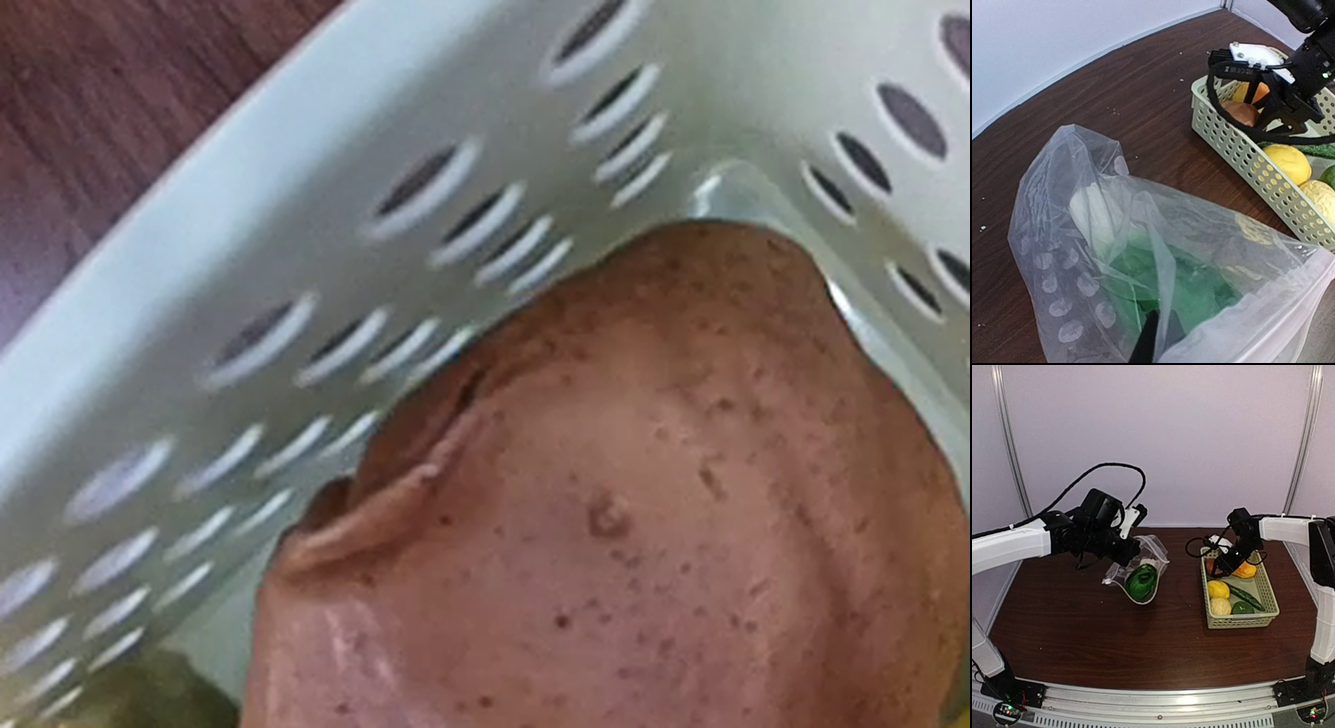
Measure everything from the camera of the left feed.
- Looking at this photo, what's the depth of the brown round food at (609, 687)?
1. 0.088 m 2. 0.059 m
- 2
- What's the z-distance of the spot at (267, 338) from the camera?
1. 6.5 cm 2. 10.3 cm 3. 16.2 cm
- 1
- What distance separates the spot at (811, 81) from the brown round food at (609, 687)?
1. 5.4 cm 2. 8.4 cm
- 1
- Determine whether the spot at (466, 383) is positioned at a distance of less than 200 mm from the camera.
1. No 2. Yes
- 2
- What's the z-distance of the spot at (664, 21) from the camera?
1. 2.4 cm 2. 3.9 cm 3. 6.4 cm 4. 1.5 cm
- 3
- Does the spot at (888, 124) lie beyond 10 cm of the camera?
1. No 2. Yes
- 1
